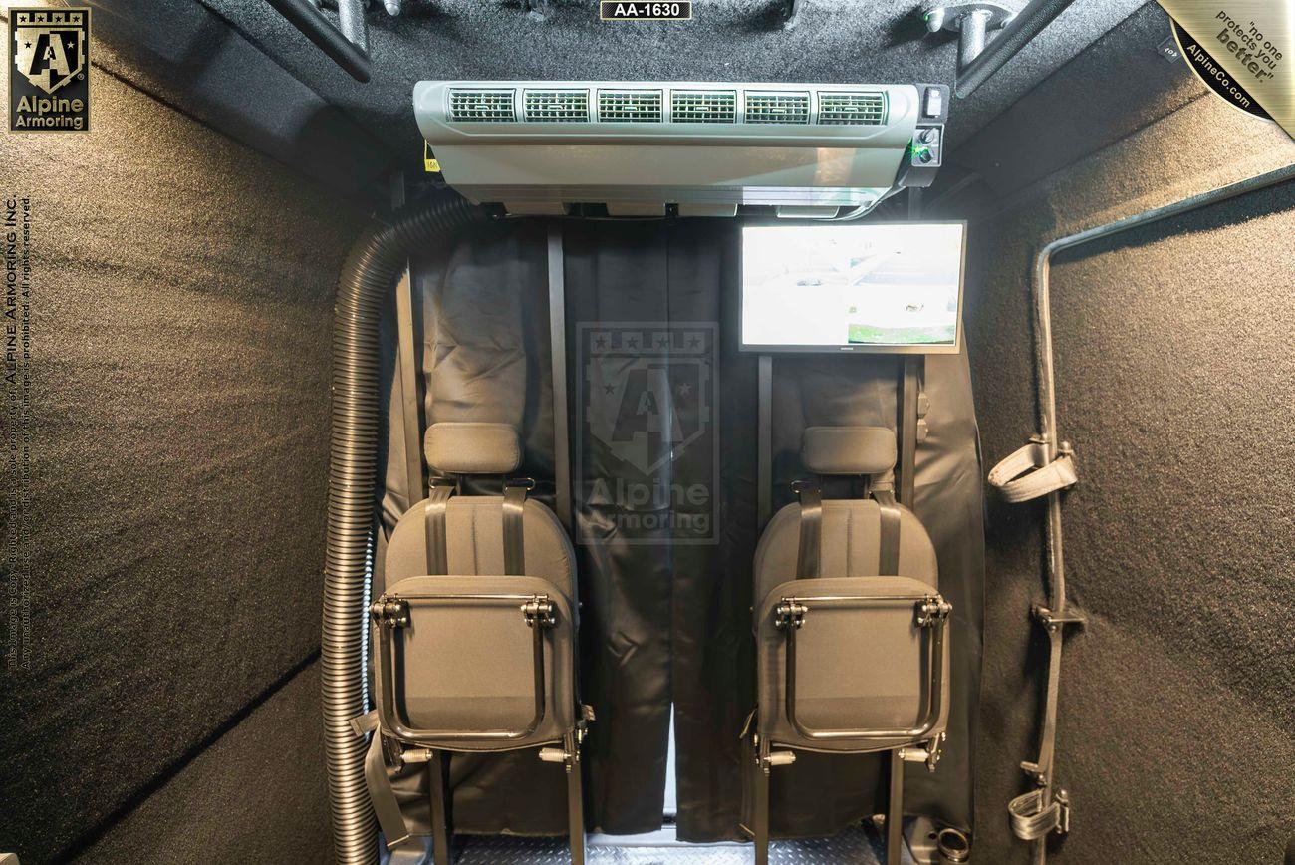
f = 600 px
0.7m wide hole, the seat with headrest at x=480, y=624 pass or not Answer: Yes.
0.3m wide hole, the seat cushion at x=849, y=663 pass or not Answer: No.
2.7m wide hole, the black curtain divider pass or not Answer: Yes.
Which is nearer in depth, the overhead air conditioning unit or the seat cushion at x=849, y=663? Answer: The overhead air conditioning unit.
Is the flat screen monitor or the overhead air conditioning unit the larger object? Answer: The overhead air conditioning unit.
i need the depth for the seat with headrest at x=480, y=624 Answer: ~1.31m.
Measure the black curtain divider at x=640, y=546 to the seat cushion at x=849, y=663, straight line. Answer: ~0.54m.
